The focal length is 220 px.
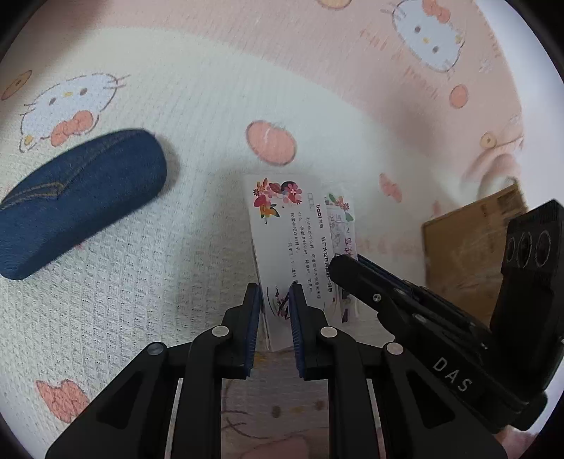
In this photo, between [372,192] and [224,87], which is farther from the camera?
[372,192]

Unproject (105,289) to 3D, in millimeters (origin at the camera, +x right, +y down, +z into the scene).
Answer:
(-109, 34, 102)

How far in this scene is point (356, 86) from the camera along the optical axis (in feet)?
0.881

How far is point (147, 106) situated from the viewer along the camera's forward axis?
0.468 feet

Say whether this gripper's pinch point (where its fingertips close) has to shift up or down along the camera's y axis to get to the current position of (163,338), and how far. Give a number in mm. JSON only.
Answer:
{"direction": "down", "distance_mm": 31}

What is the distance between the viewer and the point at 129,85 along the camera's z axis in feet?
0.446

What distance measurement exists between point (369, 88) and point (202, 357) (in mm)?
391

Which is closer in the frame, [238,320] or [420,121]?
[238,320]

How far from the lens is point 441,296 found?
23.7 centimetres

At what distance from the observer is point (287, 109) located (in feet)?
0.713

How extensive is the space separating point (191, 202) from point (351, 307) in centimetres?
14.0

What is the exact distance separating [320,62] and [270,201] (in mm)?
261

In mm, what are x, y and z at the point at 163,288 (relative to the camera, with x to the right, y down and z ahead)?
(-73, 34, 122)

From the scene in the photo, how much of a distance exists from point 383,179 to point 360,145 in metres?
0.056

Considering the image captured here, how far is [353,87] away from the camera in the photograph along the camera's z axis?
0.884 feet

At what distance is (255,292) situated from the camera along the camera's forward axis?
10.8 cm

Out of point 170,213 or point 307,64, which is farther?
point 307,64

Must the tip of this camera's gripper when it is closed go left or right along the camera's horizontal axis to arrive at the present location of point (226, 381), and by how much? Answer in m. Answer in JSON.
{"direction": "left", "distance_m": 0.036}

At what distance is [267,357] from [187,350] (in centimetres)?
8.9

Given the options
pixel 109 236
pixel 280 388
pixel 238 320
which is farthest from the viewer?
pixel 280 388

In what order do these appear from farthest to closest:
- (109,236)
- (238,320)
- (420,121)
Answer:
(420,121) → (109,236) → (238,320)

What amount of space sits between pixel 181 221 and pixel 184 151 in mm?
59

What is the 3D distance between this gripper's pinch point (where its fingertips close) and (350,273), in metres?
0.047

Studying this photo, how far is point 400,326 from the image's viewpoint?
0.299 feet

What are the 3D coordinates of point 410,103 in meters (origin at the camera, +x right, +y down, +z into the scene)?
(0.244, -0.243, 0.294)

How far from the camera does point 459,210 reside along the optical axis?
233 millimetres

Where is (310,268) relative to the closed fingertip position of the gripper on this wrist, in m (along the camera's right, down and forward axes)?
(0.020, -0.014, 0.004)
